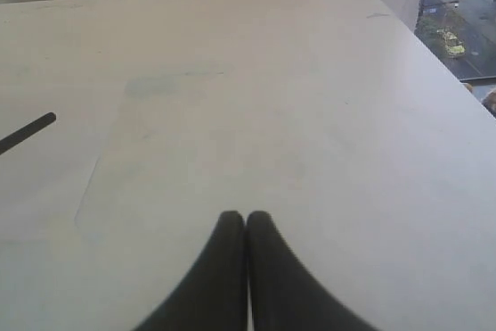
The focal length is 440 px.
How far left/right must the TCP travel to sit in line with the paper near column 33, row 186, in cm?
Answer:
16.4cm to the left
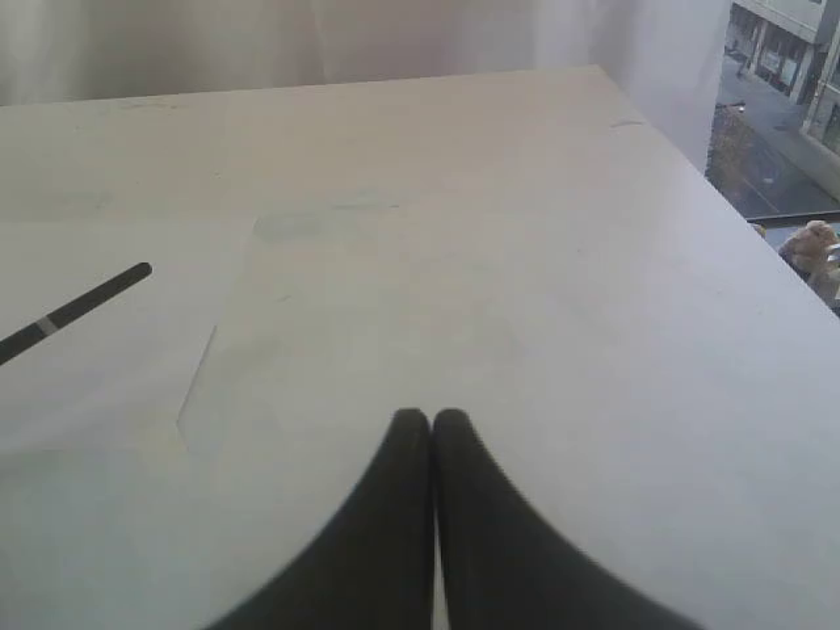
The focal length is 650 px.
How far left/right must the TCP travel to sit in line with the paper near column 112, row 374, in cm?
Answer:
16.6cm to the left
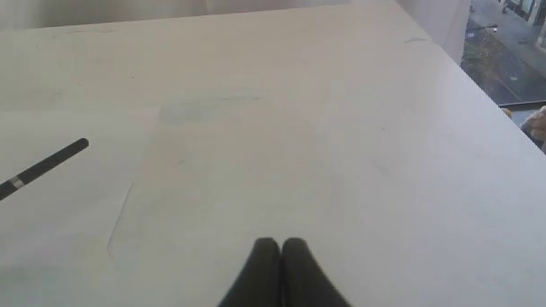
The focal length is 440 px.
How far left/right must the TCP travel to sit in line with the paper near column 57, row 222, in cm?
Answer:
16.7cm to the left
